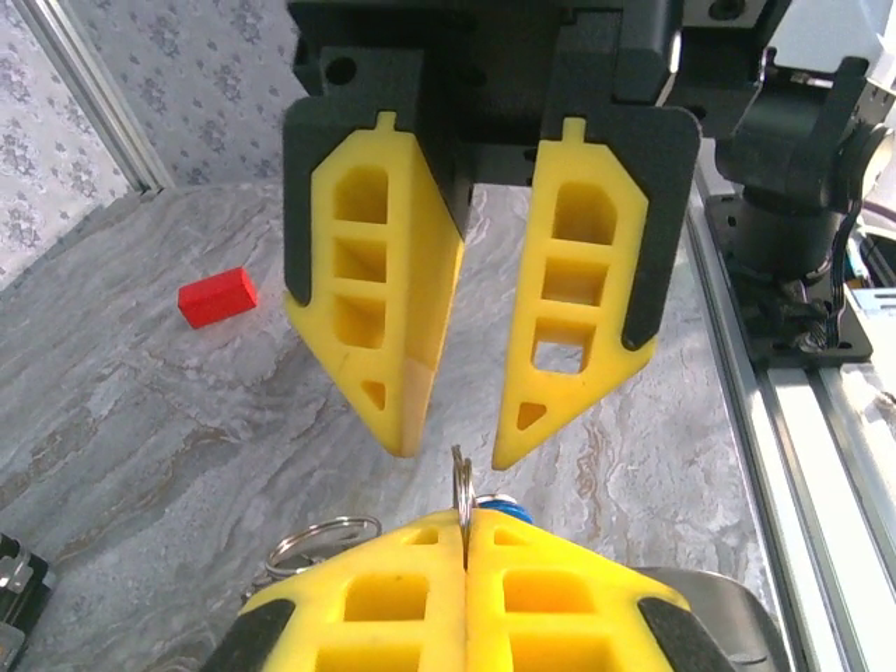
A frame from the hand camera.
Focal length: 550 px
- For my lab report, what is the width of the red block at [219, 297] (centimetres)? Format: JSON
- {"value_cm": 3.9}
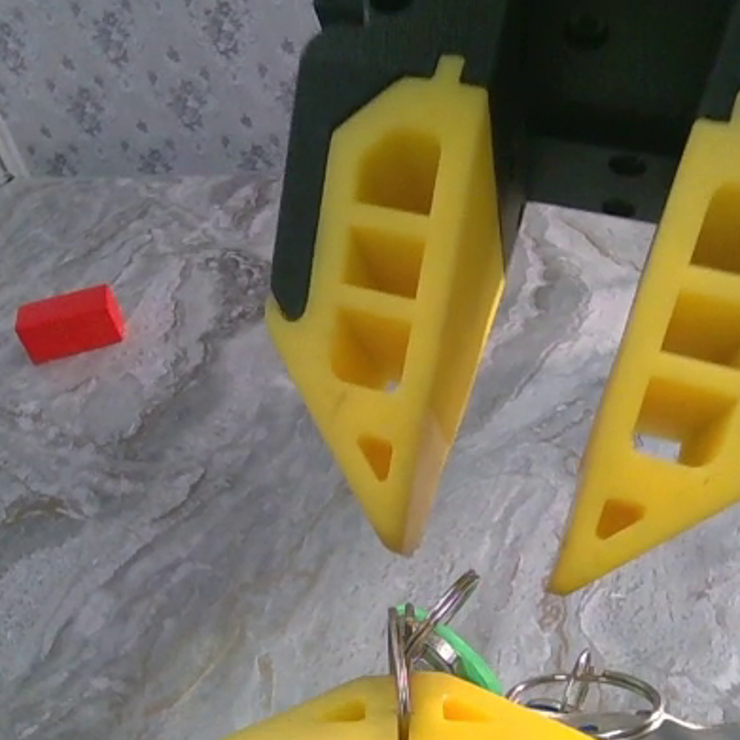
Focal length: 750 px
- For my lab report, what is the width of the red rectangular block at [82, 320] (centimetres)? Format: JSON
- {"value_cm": 3.7}
